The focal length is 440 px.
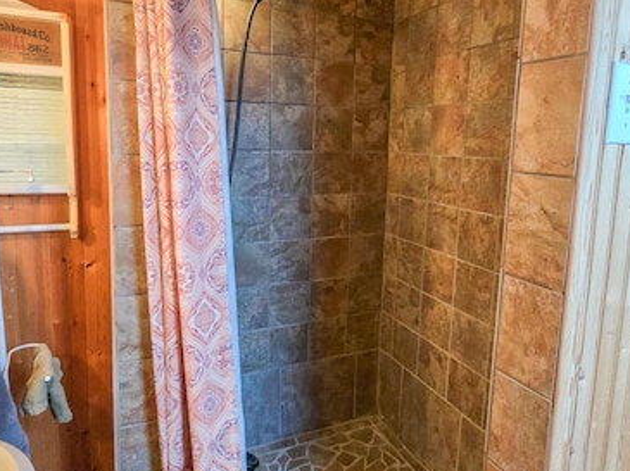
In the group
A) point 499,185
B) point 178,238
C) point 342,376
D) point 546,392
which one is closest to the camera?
point 546,392

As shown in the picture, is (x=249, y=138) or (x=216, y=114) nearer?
(x=216, y=114)

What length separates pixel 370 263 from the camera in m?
2.17

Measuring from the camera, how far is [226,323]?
4.39ft

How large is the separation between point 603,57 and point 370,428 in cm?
202

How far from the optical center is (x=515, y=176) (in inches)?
31.3

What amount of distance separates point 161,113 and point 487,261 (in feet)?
3.89

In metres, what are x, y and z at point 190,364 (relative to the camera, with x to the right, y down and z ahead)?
(-0.36, 0.37, 1.33)

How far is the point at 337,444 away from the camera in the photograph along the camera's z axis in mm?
2158

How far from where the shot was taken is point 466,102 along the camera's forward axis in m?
1.63

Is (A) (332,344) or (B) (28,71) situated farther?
(A) (332,344)

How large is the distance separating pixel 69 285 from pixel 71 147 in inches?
20.7

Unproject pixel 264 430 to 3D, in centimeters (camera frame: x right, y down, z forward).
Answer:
(-23, 90, 214)

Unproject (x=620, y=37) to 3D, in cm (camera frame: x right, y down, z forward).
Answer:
(49, -32, 68)

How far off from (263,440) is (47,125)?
1622 mm

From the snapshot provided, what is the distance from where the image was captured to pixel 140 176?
1.30 m

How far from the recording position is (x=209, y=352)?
1.33 meters

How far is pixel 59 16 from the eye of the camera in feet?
5.02

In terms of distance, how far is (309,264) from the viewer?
6.73 feet

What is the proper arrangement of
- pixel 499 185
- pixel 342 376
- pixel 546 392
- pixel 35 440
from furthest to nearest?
pixel 342 376 > pixel 35 440 > pixel 499 185 > pixel 546 392

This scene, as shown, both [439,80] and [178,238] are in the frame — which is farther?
[439,80]

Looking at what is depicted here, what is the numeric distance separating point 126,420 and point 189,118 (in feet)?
3.14

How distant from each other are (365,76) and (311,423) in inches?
65.5
